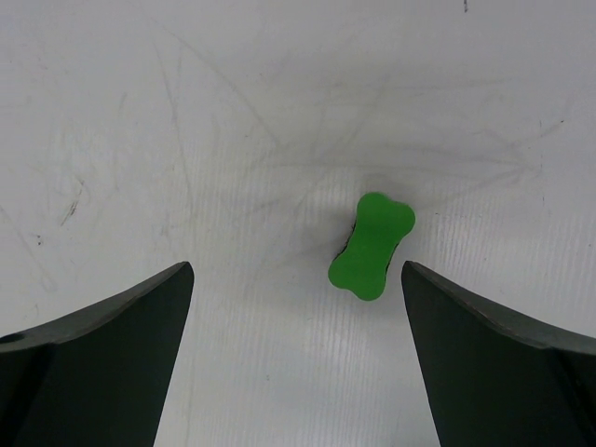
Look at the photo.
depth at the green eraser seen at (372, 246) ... 0.250 m
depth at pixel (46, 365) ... 0.065 m
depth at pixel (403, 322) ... 0.267 m
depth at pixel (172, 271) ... 0.133 m
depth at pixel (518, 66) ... 0.246 m
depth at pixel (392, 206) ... 0.247 m
